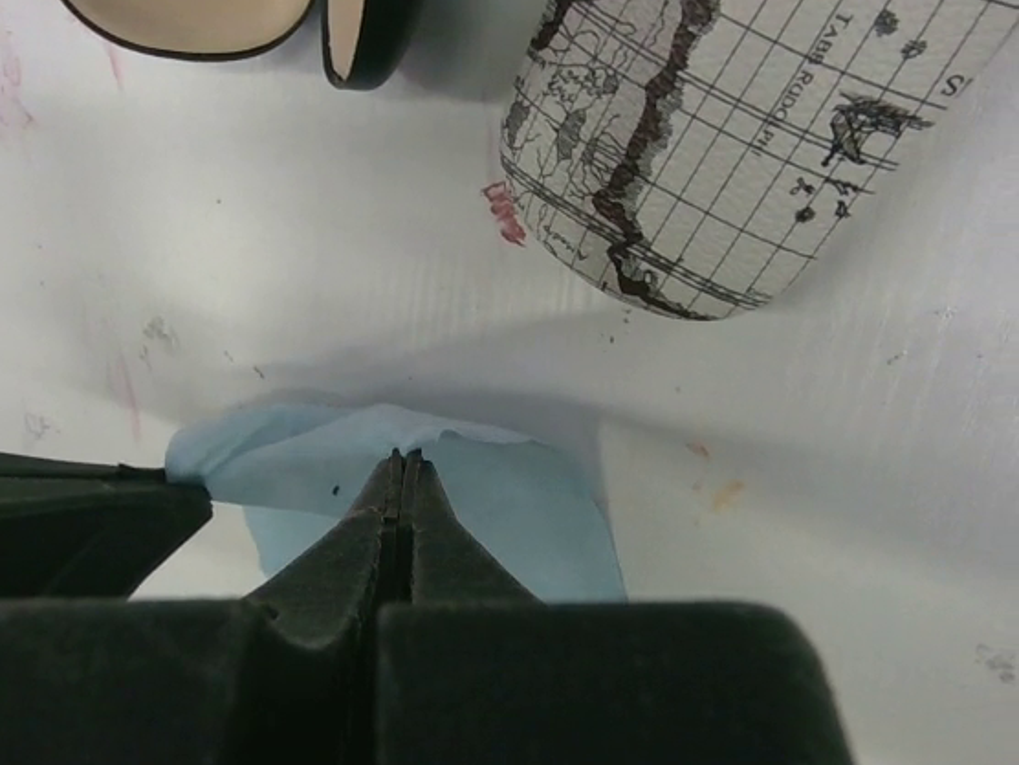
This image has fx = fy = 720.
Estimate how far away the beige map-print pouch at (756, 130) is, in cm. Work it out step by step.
Real size ≈ 6.3 cm
Endpoints: (501, 130), (919, 130)
Apparent size = 919 - 501 = 418 px
Distance = focal length × real size / apparent size = 720 × 6.3 / 418 = 10.9 cm
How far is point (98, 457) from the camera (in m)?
0.295
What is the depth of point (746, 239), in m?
0.113
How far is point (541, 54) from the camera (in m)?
0.118
